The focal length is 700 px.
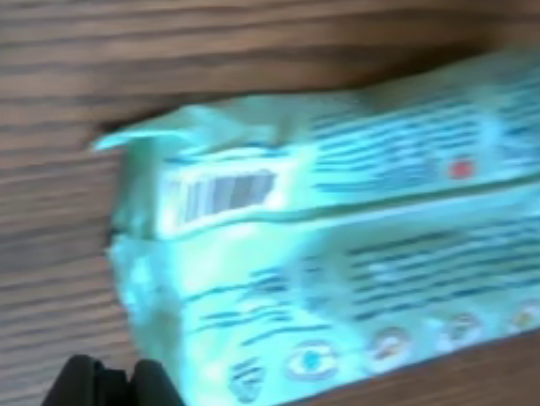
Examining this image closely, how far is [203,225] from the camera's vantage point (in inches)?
6.00

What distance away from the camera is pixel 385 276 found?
17.3cm

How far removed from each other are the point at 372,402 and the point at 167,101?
11.3 centimetres

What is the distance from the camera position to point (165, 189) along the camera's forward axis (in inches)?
5.78

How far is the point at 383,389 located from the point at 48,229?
0.115 meters

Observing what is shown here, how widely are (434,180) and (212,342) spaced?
6.3cm

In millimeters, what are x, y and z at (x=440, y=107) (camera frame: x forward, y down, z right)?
(165, -22, 37)

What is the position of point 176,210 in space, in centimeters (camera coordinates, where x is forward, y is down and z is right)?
(14.9, 0.2, -2.0)

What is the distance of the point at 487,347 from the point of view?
0.236 metres

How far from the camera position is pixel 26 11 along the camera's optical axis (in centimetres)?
13.7

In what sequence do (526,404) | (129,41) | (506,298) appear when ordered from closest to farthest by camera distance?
(129,41) < (506,298) < (526,404)

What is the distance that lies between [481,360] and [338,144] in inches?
4.34

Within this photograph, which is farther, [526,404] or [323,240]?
[526,404]

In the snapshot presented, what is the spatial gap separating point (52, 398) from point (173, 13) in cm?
10.0

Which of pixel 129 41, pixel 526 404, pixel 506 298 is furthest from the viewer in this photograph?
pixel 526 404

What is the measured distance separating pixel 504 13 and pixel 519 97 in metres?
0.040

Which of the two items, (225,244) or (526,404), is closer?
(225,244)

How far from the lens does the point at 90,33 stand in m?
0.145

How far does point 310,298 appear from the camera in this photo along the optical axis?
0.167 metres

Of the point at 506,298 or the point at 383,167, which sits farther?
the point at 506,298

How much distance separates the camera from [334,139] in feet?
0.516

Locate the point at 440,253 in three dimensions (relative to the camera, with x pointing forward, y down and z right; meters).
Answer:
(0.179, 0.011, 0.039)

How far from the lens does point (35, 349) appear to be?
0.160 m
